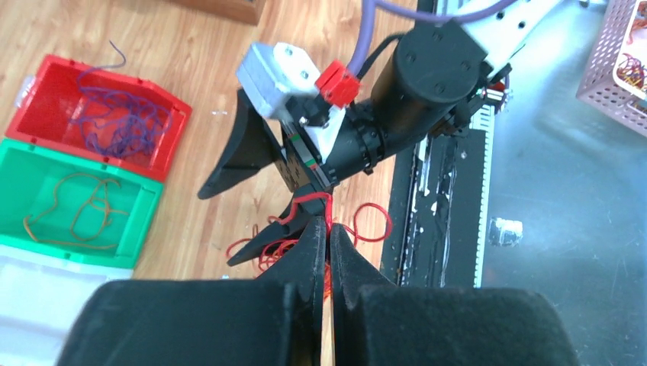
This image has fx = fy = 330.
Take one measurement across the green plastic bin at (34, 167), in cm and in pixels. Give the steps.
True span ≈ 12.1 cm
Edge pixels: (59, 257), (83, 159)
Span in the image = √((83 - 59)² + (257 - 159)²) = 101 px
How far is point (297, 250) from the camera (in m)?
0.105
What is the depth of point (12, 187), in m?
0.418
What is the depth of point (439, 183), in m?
0.546
